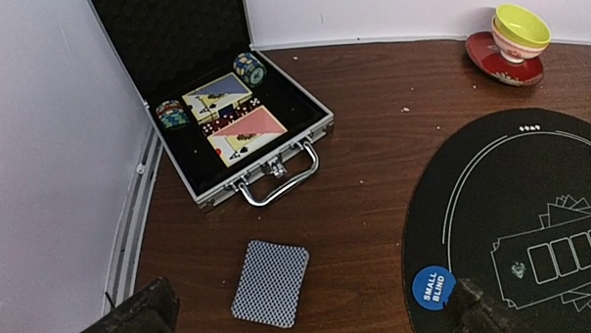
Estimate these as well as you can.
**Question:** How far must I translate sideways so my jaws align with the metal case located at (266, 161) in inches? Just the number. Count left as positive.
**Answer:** 2.0

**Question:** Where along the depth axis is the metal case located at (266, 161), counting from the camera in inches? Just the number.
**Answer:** 15.3

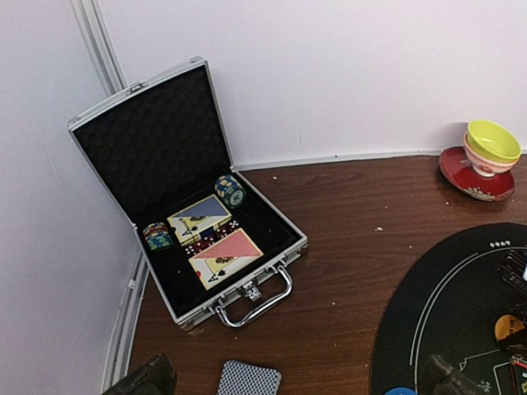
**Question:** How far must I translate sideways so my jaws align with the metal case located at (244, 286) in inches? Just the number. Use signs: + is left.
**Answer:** 2.5

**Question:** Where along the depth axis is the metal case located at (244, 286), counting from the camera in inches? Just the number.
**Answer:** 14.5

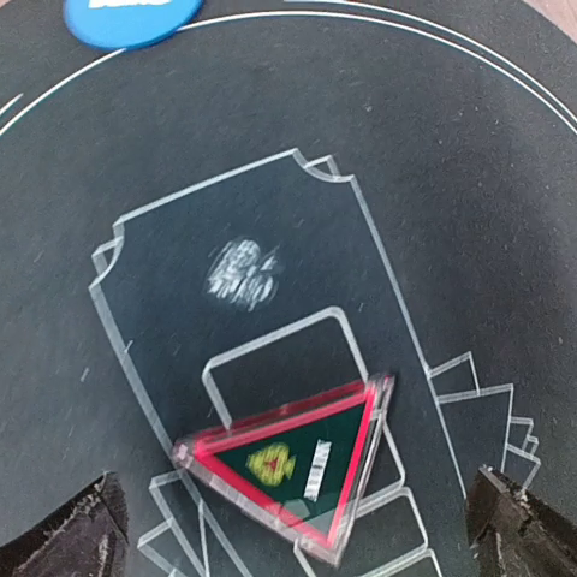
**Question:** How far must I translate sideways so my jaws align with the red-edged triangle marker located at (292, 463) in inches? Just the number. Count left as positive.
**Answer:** 0.1

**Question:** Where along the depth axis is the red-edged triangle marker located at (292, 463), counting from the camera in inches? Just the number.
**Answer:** 4.6

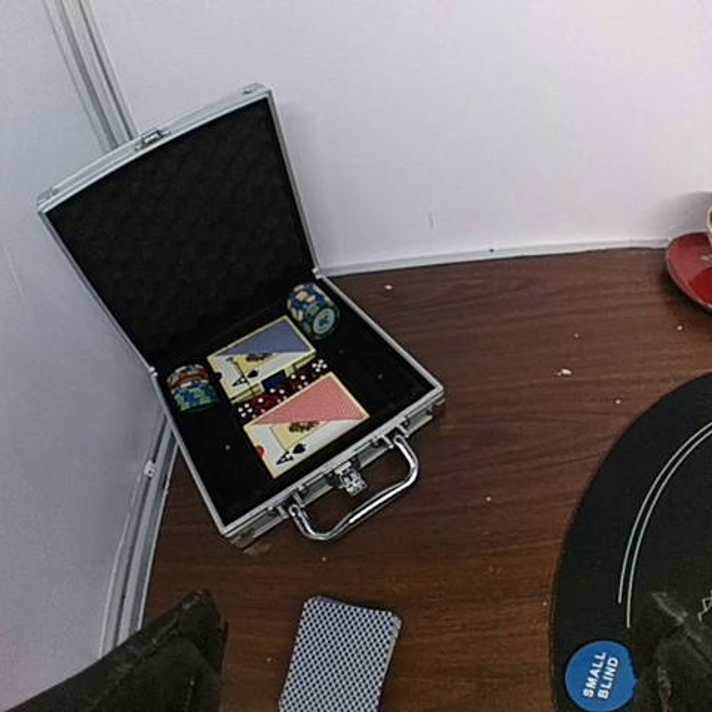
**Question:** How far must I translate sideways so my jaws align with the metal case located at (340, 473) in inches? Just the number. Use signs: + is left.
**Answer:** 2.5

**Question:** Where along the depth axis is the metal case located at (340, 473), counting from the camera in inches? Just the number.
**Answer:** 14.3

